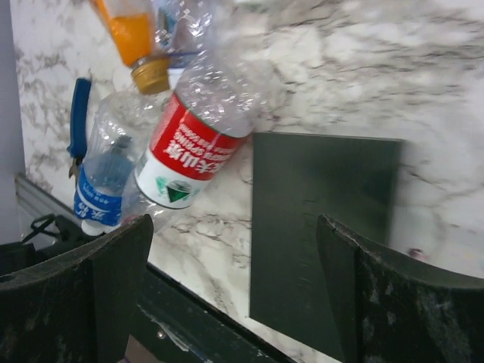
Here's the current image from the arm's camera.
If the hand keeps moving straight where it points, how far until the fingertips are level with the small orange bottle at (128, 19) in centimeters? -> About 18.0 centimeters.
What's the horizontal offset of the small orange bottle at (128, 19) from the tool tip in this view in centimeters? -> From here, 8.9 centimeters left.
